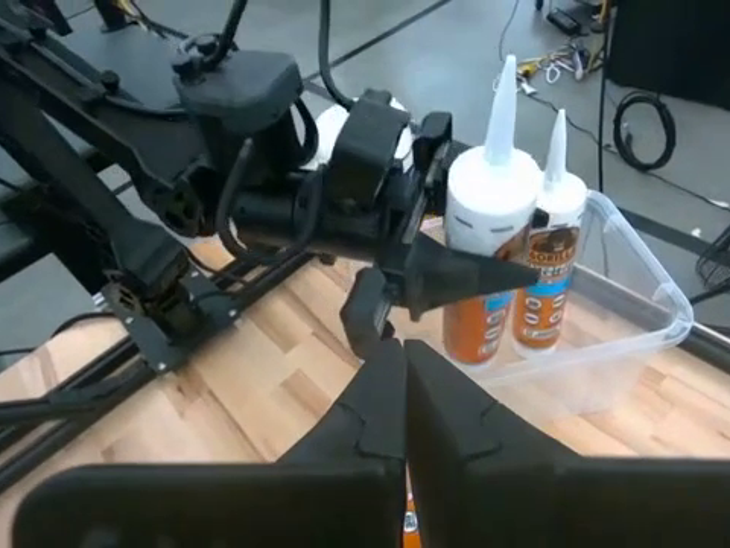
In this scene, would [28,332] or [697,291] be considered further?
[28,332]

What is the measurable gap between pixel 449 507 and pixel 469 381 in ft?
0.070

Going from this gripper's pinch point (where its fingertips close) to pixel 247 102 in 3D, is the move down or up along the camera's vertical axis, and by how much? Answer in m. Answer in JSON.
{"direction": "up", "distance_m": 0.114}

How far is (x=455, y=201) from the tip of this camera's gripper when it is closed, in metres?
0.177

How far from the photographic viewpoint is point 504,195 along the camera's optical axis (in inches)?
10.30

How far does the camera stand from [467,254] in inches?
11.52

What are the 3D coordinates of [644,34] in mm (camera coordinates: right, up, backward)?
(1178, 1011, -2094)

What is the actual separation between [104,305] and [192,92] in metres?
0.529

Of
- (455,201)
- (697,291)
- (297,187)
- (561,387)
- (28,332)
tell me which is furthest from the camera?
(28,332)

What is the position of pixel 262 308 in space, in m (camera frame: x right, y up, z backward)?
(-0.139, -0.046, -0.663)

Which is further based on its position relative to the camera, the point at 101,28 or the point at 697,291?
the point at 697,291

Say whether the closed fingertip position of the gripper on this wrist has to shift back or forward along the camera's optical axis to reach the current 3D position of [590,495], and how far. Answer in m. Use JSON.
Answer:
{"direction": "back", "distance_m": 0.073}

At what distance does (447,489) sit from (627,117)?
2.332 metres

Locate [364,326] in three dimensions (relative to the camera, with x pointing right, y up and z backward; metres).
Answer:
(-0.001, -0.028, -0.265)

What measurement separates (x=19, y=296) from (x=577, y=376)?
220.0 centimetres

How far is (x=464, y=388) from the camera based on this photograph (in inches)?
3.14

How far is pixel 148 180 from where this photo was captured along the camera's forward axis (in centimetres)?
35.4

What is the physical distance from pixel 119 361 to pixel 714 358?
0.683 meters

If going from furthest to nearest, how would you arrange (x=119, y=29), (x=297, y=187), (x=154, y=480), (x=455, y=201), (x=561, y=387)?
(x=119, y=29) → (x=561, y=387) → (x=297, y=187) → (x=455, y=201) → (x=154, y=480)

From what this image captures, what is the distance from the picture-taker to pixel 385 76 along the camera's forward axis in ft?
9.263

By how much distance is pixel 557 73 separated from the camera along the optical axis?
248.4cm

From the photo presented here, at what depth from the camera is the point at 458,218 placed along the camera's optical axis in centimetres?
27.7

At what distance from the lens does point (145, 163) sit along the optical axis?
1.150 feet

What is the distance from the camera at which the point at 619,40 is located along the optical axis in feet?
7.125

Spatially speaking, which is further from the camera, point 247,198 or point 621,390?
point 621,390

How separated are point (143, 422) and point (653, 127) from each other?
7.120 ft

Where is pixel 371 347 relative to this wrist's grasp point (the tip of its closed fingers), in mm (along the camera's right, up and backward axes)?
(-4, -23, -171)
